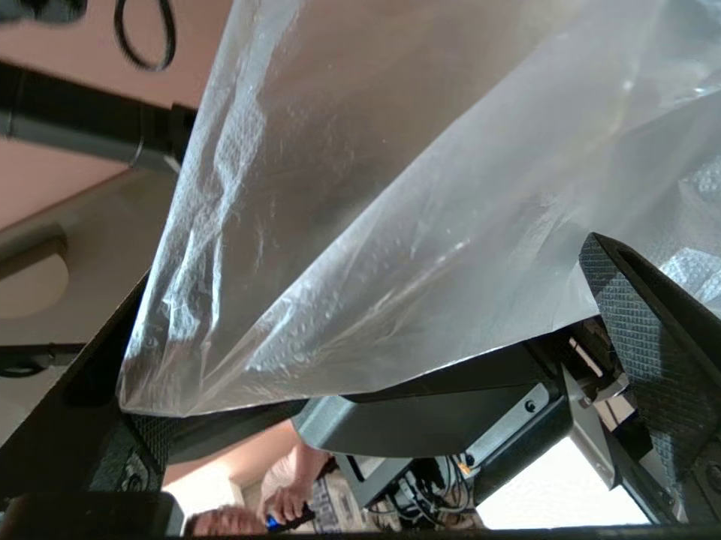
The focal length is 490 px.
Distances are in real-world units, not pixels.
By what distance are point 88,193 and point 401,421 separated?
68.9 centimetres

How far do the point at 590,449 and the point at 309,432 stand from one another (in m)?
0.243

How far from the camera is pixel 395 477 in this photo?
540mm

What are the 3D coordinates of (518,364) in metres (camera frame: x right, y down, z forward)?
(0.146, 0.087, 0.448)

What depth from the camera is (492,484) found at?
47.0cm

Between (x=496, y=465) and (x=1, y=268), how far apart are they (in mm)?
839

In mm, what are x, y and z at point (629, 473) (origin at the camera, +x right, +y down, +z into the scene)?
(221, 168, 394)

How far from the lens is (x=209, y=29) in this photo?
70.4cm

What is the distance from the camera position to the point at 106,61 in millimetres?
670

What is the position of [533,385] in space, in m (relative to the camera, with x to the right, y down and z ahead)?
(0.158, 0.106, 0.442)

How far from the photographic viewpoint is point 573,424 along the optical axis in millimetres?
418

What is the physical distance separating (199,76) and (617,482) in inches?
29.35

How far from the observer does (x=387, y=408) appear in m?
0.334

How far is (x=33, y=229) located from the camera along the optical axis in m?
0.800

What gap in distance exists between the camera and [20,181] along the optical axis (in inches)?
28.76

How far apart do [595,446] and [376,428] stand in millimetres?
196

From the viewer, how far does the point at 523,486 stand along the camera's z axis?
44.0cm

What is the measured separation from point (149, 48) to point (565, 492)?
2.446ft
